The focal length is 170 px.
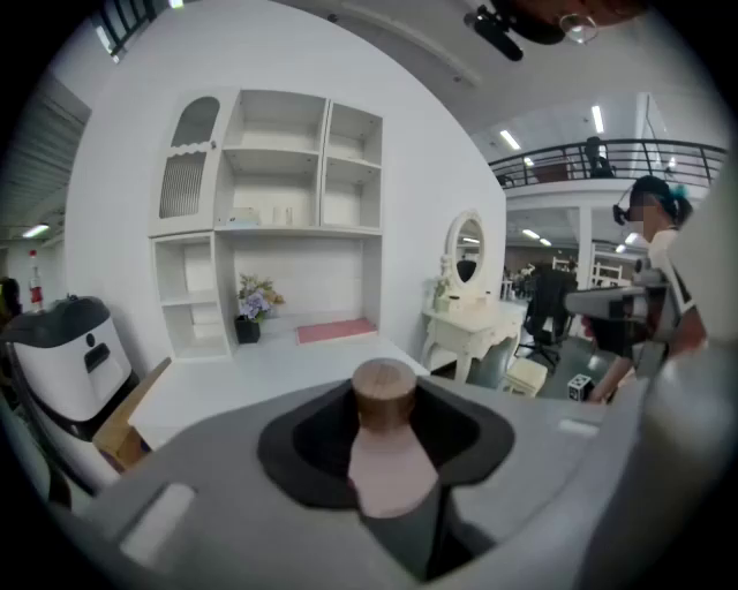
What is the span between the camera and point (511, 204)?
9.575 ft

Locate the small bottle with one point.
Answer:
(392,475)

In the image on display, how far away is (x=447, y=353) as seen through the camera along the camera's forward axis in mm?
1606

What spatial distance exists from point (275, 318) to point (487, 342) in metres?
1.380

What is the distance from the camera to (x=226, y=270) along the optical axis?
618 mm

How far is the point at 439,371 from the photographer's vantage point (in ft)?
5.312

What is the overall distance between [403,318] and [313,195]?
0.977 meters

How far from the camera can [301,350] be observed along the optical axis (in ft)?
2.338

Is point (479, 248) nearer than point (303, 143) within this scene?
No

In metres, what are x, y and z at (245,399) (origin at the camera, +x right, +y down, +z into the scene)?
(-0.395, 0.326, 0.414)

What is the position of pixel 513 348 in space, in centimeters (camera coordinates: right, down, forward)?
(153.4, 60.3, 155.2)

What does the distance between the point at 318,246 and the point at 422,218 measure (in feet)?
2.450

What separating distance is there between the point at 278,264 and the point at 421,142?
4.231 feet

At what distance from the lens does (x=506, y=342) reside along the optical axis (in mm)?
1652

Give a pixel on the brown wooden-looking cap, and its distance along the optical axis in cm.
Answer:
(384, 390), 9.0 cm

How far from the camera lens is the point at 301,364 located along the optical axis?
2.036 ft

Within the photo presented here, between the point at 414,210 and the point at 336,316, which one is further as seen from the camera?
the point at 414,210

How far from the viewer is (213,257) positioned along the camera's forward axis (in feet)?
1.641

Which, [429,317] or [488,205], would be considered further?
[488,205]
